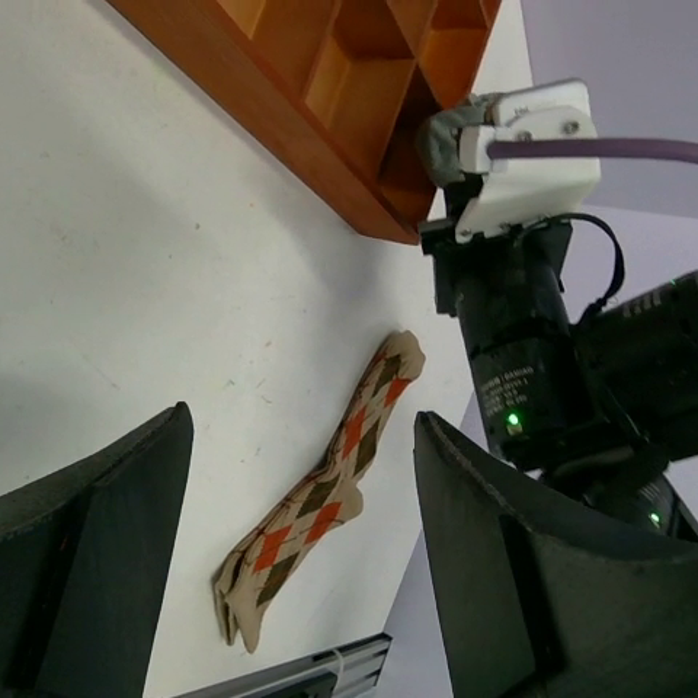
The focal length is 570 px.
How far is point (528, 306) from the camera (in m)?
0.29
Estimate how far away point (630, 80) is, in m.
0.63
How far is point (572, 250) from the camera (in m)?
0.86
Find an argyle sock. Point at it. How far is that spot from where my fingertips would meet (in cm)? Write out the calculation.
Where the fingertips would meet: pixel (300, 420), depth ≈ 14.9 cm
Argyle sock: pixel (323, 500), depth ≈ 47.6 cm
Ahead = object depth - fingertip depth = 47.6 - 14.9 = 32.7 cm
Right of the fingertips ≈ 0.6 cm
Down from the fingertips ≈ 10.6 cm
Straight-line distance = √(ahead² + right² + down²) = √(32.7² + 0.6² + 10.6²) = 34.4 cm
